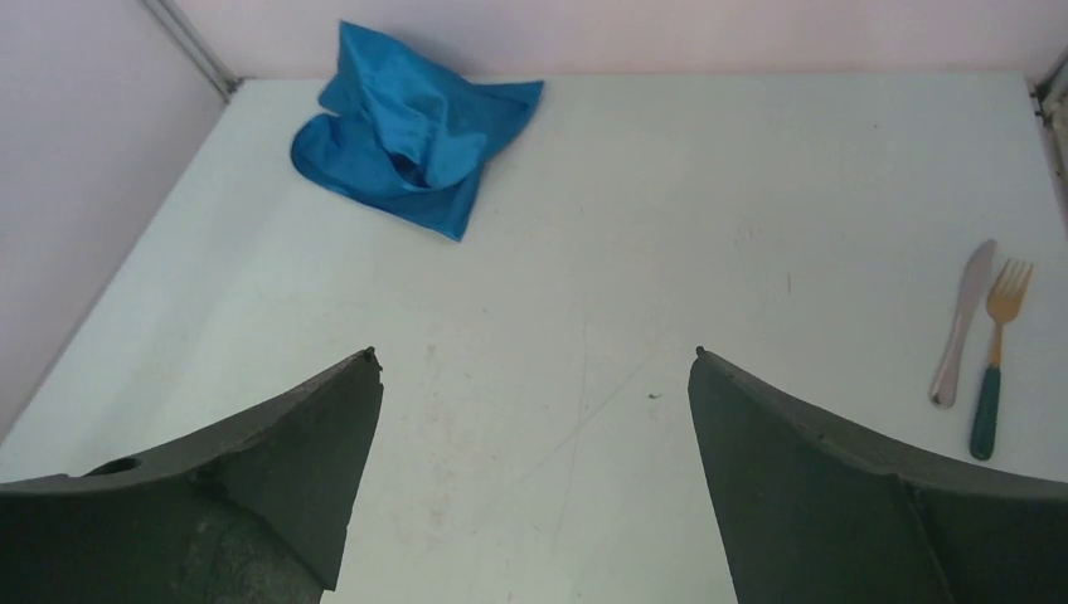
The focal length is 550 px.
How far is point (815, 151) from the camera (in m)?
0.615
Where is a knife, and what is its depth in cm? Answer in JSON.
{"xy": [976, 271], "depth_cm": 51.1}
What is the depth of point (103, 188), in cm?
78.8
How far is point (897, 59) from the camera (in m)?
0.640
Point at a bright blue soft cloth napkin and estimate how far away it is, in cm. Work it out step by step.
Position in the image: (406, 139)
Edge pixels: (381, 209), (437, 66)
Apparent size = √((437 - 381)² + (209 - 66)²) = 154 px
Actual size ≈ 19.4 cm
Depth = focal length × actual size / apparent size = 550 × 19.4 / 154 = 69.3 cm
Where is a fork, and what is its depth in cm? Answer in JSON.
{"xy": [1014, 277], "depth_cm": 50.0}
